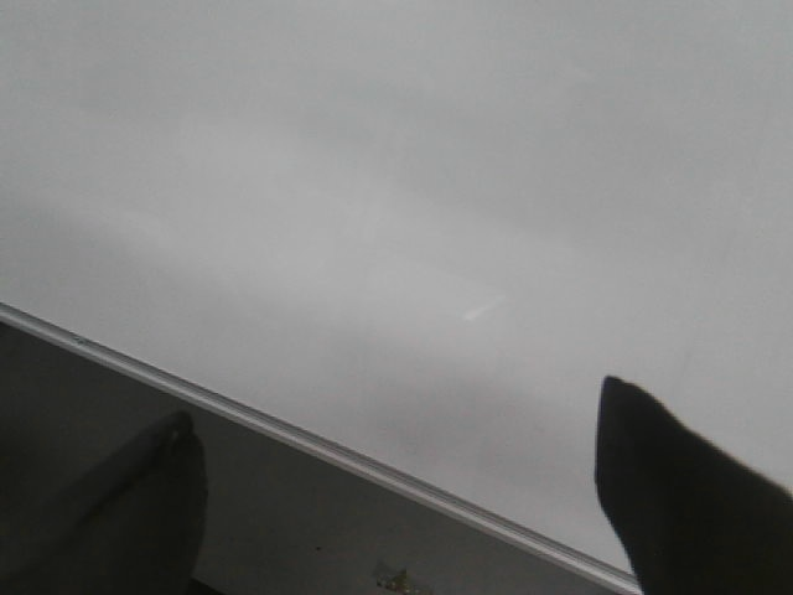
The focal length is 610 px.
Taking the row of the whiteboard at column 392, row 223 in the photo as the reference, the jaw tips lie below it.
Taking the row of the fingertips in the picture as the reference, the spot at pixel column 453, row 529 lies below it.
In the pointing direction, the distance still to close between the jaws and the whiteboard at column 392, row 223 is 0.191 m.
